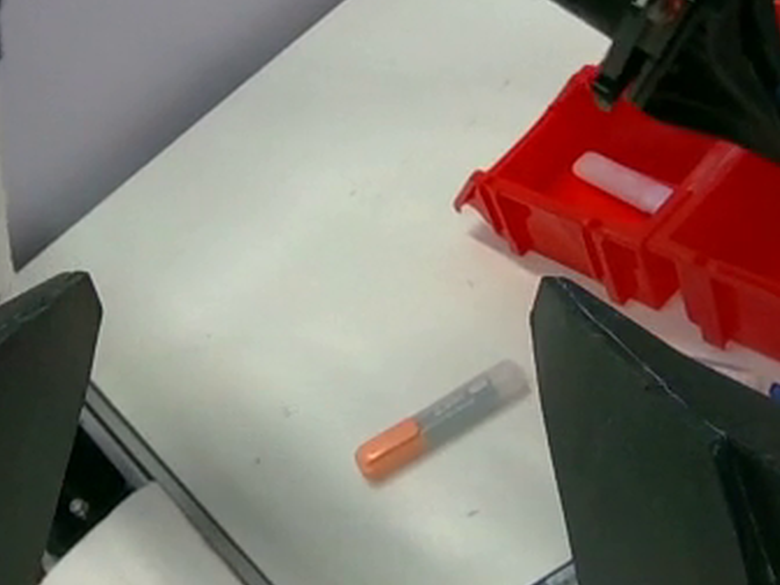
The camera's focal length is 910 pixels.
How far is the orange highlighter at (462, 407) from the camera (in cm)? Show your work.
Real size ≈ 12.0 cm
Edge pixels: (361, 468), (523, 372)
Size in pixels = √((523 - 361)² + (468 - 372)²) = 188 px
Distance = focal length · real size / size in pixels = 910 · 12.0 / 188 = 58.1 cm
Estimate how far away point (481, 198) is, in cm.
62.8
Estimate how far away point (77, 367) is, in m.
0.142
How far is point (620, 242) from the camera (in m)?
0.538
